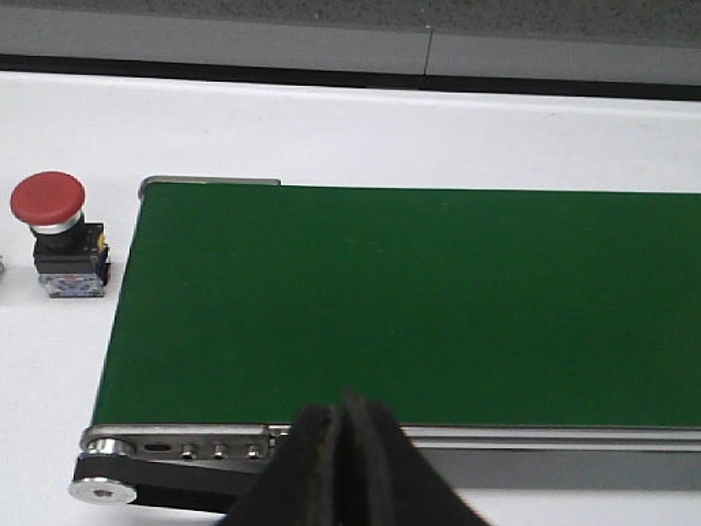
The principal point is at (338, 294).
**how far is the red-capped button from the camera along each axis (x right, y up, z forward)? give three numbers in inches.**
(-6.2, 2.0, 14.3)

